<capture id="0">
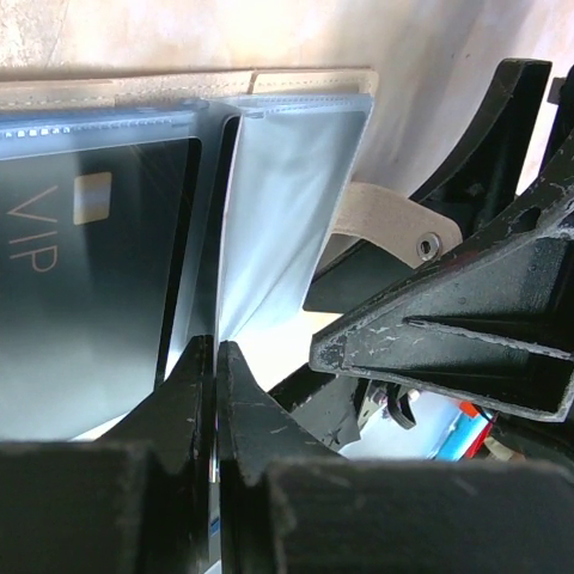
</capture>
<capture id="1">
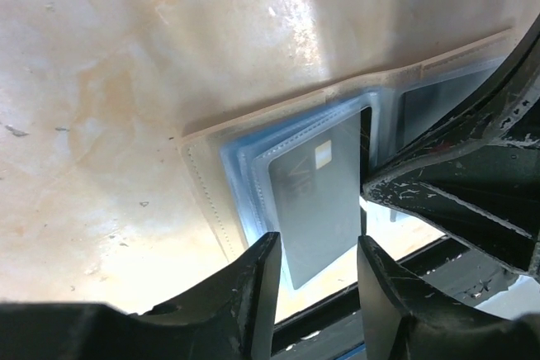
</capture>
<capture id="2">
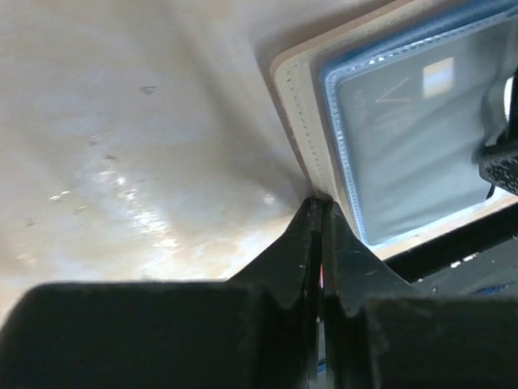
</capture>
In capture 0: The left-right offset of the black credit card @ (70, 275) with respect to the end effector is 0.04m to the left.
